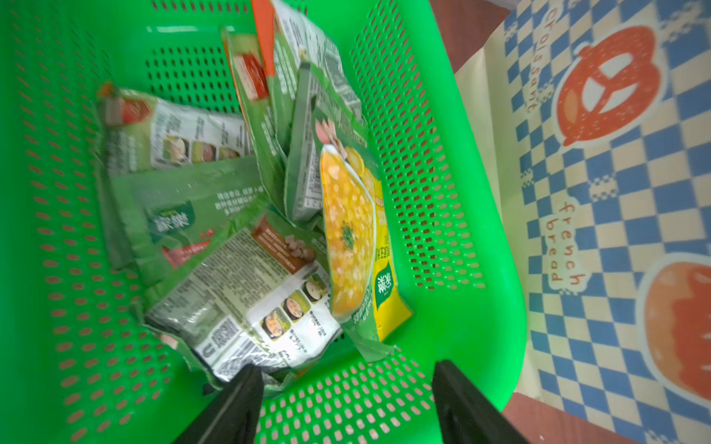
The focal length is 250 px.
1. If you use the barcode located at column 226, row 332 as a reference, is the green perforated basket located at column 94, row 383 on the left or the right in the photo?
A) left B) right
A
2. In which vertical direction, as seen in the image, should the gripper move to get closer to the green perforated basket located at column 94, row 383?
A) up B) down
B
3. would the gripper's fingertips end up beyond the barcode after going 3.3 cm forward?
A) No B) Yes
A
